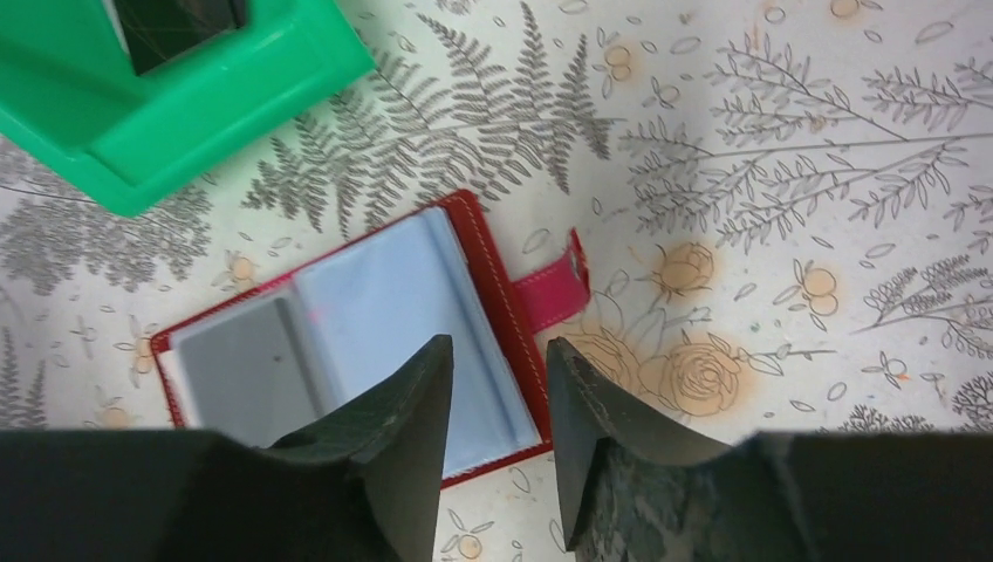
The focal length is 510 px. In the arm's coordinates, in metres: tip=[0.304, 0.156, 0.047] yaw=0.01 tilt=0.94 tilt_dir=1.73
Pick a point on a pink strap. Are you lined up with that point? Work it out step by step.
Pink strap: pixel (553, 289)
Spot straight below the gripper: (521, 341)
Error right in the image ≈ 0.011 m
Error up in the image ≈ 0.019 m
Image right, in the arm's axes = (cos(yaw), sin(yaw)) = (cos(0.01), sin(0.01)) = (1.000, 0.010)
Image up, in the arm's axes = (-sin(yaw), cos(yaw)) = (-0.010, 1.000)
Move = error right × image right + error up × image up = 0.011 × (1.000, 0.010) + 0.019 × (-0.010, 1.000) = (0.011, 0.019) m
New position = tip + move = (0.304, 0.156) + (0.011, 0.019) = (0.315, 0.175) m
Distance to move = √(0.011² + 0.019²) = 0.022 m
Lined up (within 0.02 m)? 0.022 ≥ 0.02, so no
